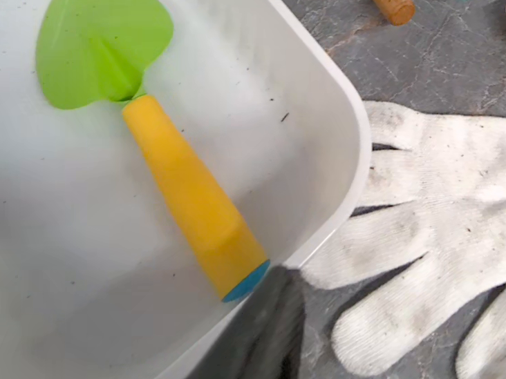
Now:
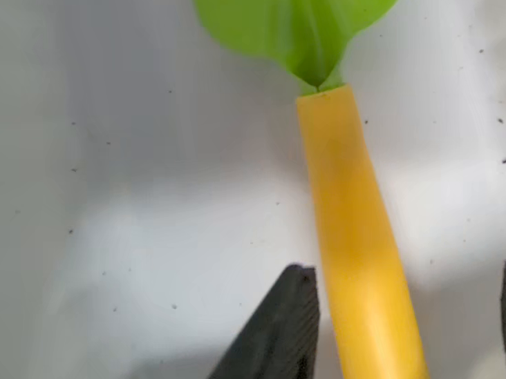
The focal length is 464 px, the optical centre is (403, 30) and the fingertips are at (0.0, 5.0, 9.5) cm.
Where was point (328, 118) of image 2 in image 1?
[141, 110]
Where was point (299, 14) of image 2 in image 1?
[111, 72]
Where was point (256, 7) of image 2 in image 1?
[86, 81]
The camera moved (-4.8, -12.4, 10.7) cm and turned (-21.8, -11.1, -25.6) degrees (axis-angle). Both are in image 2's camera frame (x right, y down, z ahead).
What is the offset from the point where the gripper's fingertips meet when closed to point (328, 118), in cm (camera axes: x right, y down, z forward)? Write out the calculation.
In image 1: (141, 110)
Lens distortion: small
Corrected for the turn = (141, 110) rotated by (21.8, 11.1, 25.6) degrees = (268, -162)
Parallax in y = -162 − 118 = -280 px
Pixels from centre = -162 − 30 = -192 px
Depth = (focal length × move down − pixels from centre × move ahead) ÷ parallax = (464 × (-12.4) − (-192) × 10.7) ÷ (-280) = (-5753.6 − (-2054.4)) ÷ (-280) = -3699.2 ÷ (-280) = 13.2 cm
Right of the camera ≈ -2.1 cm
Down from the camera ≈ 2.3 cm
From the fingertips = (right, down, depth) − fingertips = (-2.1, 2.3, 13.2) − (0.0, 5.0, 9.5) = (-2.1, -2.7, 3.7) cm
Between the fingers? no
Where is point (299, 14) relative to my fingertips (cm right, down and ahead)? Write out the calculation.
In image 1: (111, 72)
Lens distortion: small
Corrected for the turn = (111, 72) rotated by (21.8, 11.1, 25.6) degrees = (252, -211)
Parallax in y = -211 − 14 = -225 px
Pixels from centre = -211 − 30 = -241 px
Depth = (focal length × move down − pixels from centre × move ahead) ÷ parallax = (464 × (-12.4) − (-241) × 10.7) ÷ (-225) = (-5753.6 − (-2578.7)) ÷ (-225) = -3174.9 ÷ (-225) = 14.1 cm
Right of the camera = (x − centre x) × depth ÷ focal length = (299 − 403) × 14.1 ÷ 464 = -3.2 cm
Down from the camera = (y − centre y) × depth ÷ focal length = (14 − 30) × 14.1 ÷ 464 = -0.5 cm
From the fingertips = (right, down, depth) − fingertips = (-3.2, -0.5, 14.1) − (0.0, 5.0, 9.5) = (-3.2, -5.5, 4.6) cm
Between the fingers? no
